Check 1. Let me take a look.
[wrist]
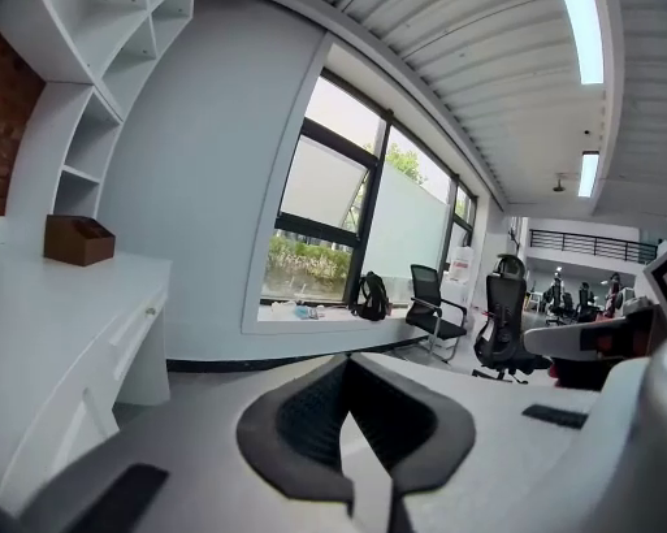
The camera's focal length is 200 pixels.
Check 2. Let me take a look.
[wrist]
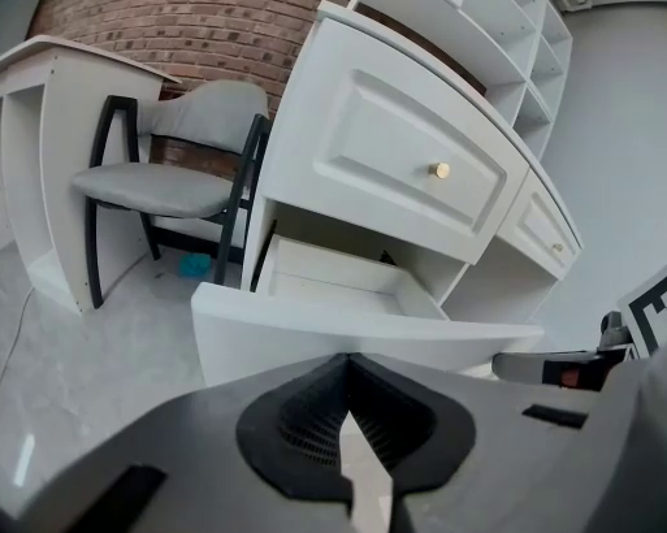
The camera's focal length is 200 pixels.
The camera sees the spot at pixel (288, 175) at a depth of 0.21 m.
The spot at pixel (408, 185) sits 0.23 m from the camera.
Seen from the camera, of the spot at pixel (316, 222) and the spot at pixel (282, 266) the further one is the spot at pixel (316, 222).
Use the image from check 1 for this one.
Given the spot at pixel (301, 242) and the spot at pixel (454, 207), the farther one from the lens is the spot at pixel (454, 207).
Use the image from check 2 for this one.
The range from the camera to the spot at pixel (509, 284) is 0.69 m.
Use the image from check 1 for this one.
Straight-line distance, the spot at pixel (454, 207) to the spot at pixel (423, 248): 0.96 m.
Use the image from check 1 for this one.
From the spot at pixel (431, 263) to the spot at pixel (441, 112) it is 1.98 m.
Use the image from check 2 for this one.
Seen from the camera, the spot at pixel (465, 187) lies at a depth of 0.24 m.
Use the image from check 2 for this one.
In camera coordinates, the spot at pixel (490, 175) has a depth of 0.24 m.
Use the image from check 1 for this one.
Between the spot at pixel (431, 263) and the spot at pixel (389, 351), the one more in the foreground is the spot at pixel (389, 351).
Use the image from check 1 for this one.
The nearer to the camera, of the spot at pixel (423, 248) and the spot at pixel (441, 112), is the spot at pixel (441, 112).
